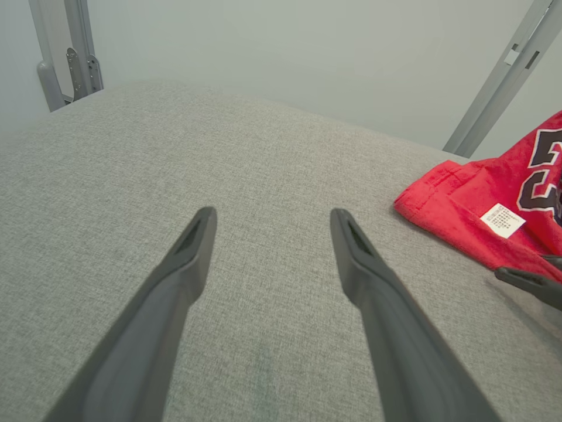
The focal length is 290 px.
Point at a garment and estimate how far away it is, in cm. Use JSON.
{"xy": [549, 179], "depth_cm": 24.7}
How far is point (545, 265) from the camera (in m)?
0.209
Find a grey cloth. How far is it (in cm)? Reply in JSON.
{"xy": [28, 241], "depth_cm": 18.7}
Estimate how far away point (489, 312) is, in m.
0.196
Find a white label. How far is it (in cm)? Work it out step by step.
Location: (502, 220)
Endpoints: (491, 208), (514, 231)
Size in the image = √((514 − 491)² + (231 − 208)²) = 33 px
Physical size ≈ 2.7 cm
Distance from the camera = focal length × physical size / size in the image = 290 × 2.7 / 33 = 23.7 cm
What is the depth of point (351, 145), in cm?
35.5
